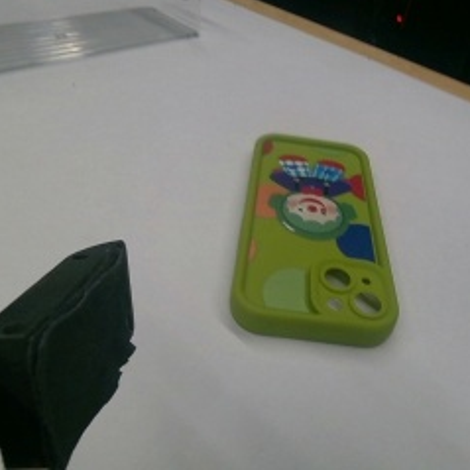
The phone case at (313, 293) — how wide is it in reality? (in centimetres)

7.3 centimetres

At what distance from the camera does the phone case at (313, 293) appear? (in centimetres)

19.0 centimetres

